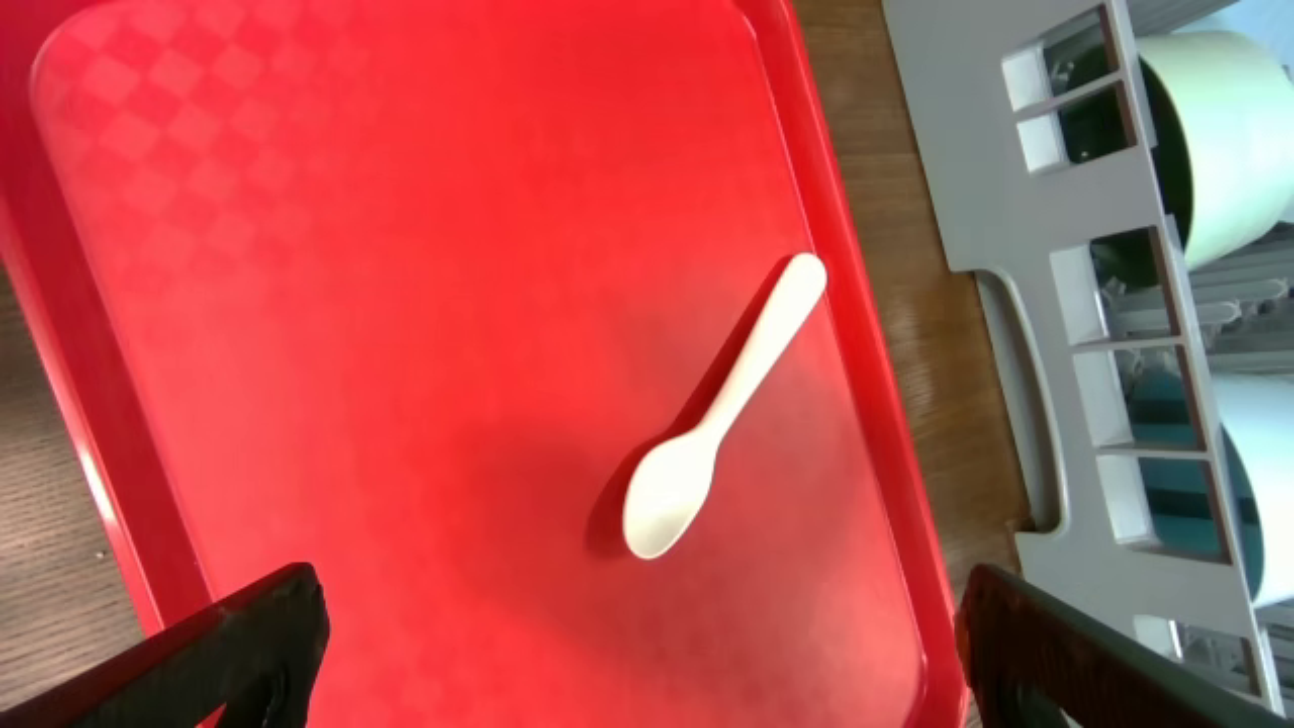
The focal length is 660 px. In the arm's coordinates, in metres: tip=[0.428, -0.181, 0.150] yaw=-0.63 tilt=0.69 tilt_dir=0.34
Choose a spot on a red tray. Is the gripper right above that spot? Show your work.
Red tray: at (401, 229)
Where the gripper would land: (462, 495)
Error right in the image ≈ -0.025 m
Error up in the image ≈ 0.095 m
Image right, in the arm's axes = (cos(yaw), sin(yaw)) = (cos(-0.63), sin(-0.63)) = (0.808, -0.589)
Image up, in the arm's axes = (-sin(yaw), cos(yaw)) = (0.589, 0.808)
Move = error right × image right + error up × image up = -0.025 × (0.808, -0.589) + 0.095 × (0.589, 0.808) = (0.036, 0.091) m
Target = tip + move = (0.428, -0.181) + (0.036, 0.091) = (0.464, -0.090) m
Distance to move = √(0.036² + 0.091²) = 0.098 m
Lined up (within 0.02 m)? 0.098 ≥ 0.02, so no
